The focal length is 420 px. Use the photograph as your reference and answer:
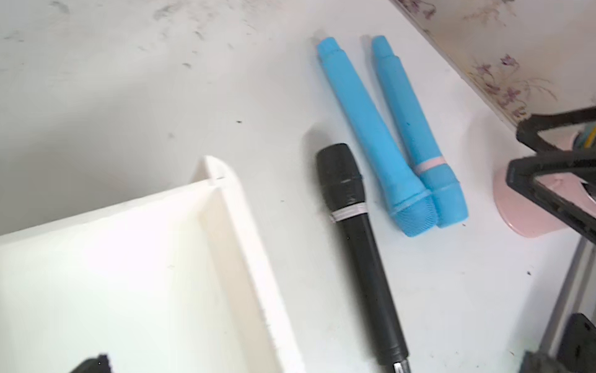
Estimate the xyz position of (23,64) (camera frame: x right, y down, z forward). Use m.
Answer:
(-0.252, -0.107, 0.389)

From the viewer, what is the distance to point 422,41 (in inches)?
22.32

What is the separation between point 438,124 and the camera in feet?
1.75

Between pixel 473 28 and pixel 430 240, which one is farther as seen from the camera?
pixel 473 28

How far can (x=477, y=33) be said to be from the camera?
0.60 meters

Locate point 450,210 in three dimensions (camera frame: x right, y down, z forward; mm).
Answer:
(168, 23, 454)

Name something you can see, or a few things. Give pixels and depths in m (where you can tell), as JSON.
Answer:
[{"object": "pink cup", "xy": [529, 212]}, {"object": "black microphone", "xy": [365, 271], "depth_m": 0.420}, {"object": "pulled-out white drawer", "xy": [144, 290]}]

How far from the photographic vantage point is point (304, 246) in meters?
0.43

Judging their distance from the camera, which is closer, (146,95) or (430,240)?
(146,95)

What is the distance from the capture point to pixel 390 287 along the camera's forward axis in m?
0.45

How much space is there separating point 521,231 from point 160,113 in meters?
0.45

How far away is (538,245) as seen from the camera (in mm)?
532

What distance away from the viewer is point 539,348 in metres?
0.49

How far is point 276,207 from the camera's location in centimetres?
43.2

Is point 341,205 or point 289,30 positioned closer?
point 341,205

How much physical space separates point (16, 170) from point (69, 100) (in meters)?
0.07

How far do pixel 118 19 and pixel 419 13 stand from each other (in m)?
0.45

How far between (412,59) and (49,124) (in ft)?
1.41
